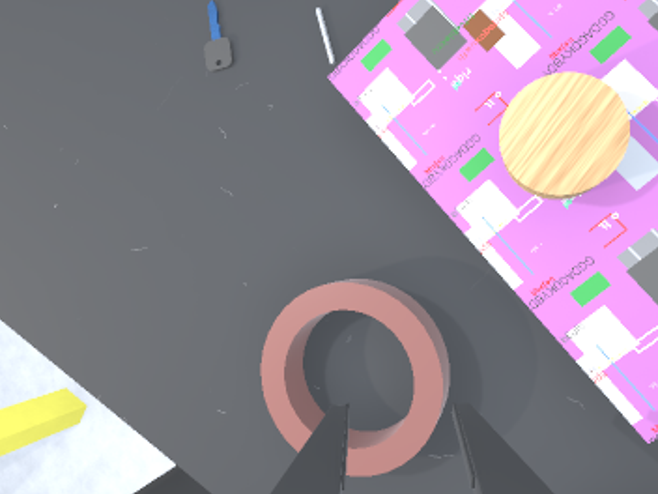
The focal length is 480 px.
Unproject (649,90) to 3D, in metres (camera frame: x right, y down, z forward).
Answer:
(0.146, -0.071, 0.202)

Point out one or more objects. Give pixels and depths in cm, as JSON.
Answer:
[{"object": "cylinder", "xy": [563, 135], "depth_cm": 19.4}, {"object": "key", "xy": [217, 43], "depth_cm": 31.5}]

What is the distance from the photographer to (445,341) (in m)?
0.264

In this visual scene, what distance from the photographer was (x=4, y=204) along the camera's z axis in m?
0.397

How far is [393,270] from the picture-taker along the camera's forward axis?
27.5 centimetres

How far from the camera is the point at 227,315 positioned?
12.59 inches

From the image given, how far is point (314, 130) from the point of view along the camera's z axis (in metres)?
0.293

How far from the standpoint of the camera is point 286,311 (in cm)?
27.5

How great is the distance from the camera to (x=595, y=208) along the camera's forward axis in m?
0.212

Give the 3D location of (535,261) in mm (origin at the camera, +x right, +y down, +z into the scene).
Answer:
(101, 7, 223)

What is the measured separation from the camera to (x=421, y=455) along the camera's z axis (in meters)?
0.270
